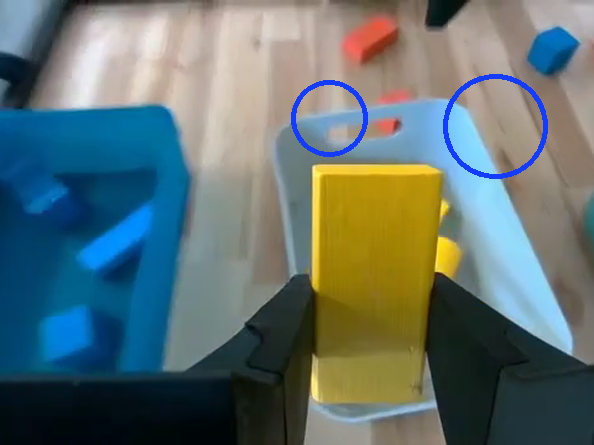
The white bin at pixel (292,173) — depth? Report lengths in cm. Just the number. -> 30.1
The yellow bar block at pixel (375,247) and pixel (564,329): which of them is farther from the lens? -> pixel (564,329)
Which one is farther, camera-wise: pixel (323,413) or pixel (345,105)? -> pixel (345,105)
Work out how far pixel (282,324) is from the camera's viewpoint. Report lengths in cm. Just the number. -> 7.6
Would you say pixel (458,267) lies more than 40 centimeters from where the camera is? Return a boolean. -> false
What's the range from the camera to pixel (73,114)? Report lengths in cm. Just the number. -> 32.4
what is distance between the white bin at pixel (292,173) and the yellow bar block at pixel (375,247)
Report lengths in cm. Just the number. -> 21.8
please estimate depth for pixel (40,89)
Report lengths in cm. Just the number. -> 44.4
